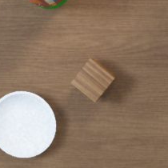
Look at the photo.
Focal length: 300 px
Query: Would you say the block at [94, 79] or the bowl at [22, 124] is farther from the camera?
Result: The bowl.
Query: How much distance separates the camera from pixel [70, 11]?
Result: Around 42.1 centimetres.
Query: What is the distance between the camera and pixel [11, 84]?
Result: Around 44.0 centimetres.
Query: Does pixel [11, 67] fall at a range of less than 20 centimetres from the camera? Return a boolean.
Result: False
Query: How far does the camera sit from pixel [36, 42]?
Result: Around 43.1 centimetres.
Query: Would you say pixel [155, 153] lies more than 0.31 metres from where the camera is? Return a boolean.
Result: True
